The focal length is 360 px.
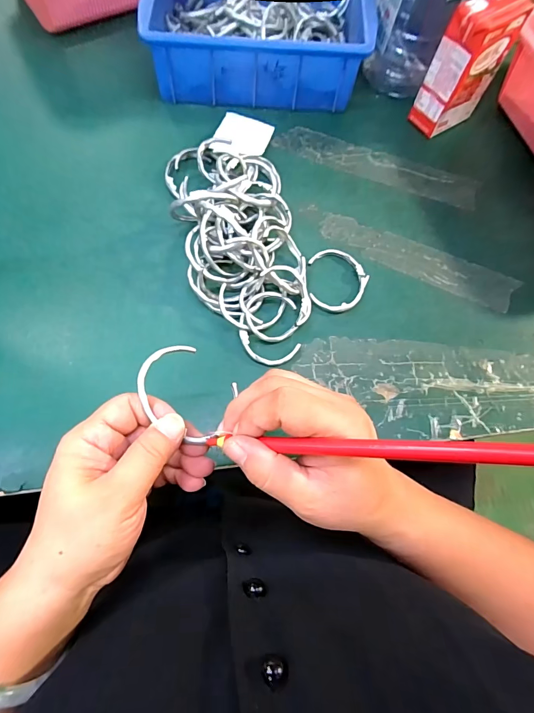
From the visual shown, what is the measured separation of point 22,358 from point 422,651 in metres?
0.348

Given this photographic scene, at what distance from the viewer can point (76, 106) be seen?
42.5 cm

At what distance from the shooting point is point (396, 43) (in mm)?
428

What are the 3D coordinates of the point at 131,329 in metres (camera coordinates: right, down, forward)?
(-0.127, -0.025, 0.331)

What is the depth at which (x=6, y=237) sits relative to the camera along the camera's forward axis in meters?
0.350

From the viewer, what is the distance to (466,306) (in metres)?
0.368

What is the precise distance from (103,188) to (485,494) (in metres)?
1.142

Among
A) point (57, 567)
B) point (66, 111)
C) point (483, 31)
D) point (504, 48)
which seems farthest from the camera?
point (66, 111)

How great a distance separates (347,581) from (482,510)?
1018 mm

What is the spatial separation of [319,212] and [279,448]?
11.27 inches

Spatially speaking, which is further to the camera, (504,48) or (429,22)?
(429,22)

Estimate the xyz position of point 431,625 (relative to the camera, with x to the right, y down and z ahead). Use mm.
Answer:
(78, 129, 175)

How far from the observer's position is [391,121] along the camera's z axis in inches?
17.70

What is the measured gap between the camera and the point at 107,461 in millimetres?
196

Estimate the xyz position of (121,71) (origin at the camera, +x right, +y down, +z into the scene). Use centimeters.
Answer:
(-18.2, -35.2, 44.9)

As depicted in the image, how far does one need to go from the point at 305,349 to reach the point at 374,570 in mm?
184

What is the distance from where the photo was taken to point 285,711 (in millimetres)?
137

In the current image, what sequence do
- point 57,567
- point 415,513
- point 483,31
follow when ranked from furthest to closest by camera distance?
point 483,31, point 415,513, point 57,567

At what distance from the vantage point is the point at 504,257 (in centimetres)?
39.2

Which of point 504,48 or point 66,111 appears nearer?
point 504,48

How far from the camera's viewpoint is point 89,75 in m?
0.444

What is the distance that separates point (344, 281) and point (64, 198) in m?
0.302

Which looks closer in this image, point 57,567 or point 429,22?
point 57,567
